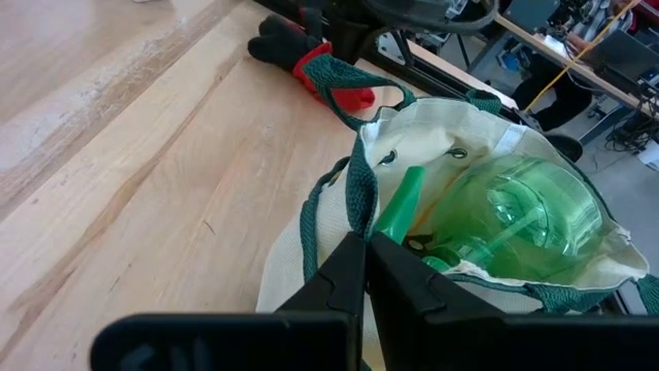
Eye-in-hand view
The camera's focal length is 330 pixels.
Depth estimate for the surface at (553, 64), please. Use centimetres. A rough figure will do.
Approximately 210 centimeters
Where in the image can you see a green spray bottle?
(515, 215)
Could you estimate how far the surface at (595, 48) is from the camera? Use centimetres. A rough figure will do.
Approximately 200 centimeters
